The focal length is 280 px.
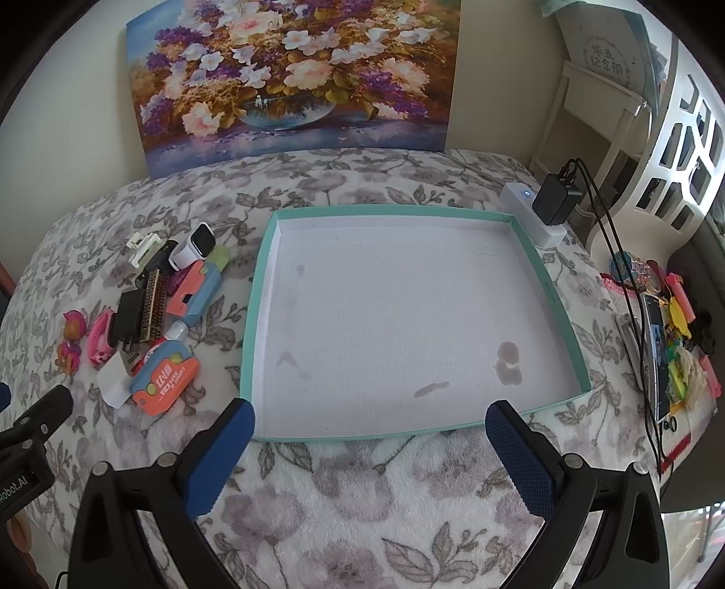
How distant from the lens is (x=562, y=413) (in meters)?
0.21

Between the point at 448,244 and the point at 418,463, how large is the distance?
23.3 cm

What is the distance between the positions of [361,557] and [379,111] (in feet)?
1.88

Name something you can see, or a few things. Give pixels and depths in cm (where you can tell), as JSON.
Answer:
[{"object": "teal-rimmed tray", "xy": [551, 290], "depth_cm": 25.1}, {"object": "flower painting", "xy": [290, 77]}]

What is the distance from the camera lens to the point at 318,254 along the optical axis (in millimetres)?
285

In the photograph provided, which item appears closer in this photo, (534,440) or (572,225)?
(534,440)

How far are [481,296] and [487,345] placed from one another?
0.184 feet

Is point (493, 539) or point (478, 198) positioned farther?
point (478, 198)

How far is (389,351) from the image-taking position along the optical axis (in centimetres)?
23.4

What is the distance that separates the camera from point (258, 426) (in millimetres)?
195

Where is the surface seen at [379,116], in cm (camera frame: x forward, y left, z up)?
(38.3, -2.0, 34.5)

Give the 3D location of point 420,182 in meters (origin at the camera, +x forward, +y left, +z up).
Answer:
(0.362, -0.077, 0.197)

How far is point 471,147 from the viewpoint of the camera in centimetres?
49.1

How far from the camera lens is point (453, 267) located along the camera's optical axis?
0.29 meters

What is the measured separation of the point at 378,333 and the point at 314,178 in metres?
0.27

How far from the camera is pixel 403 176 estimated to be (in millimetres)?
379

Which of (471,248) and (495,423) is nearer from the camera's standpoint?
(495,423)

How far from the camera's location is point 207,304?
0.25 m
